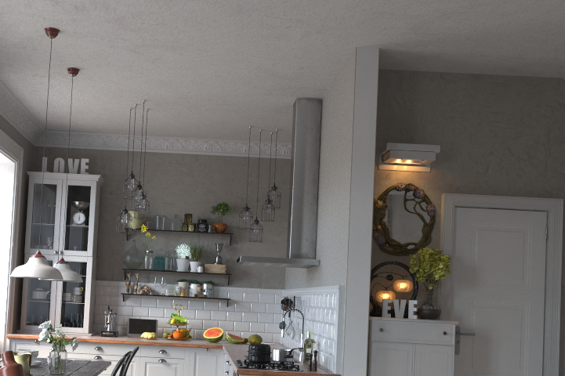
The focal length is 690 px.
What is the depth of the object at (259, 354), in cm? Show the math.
Edges: (247, 353), (271, 353)
Real span: about 18.1 cm
Span in pixels = 271 - 247 = 24 px
Depth = focal length * real span / span in pixels = 690 * 18.1 / 24 = 520.4 cm
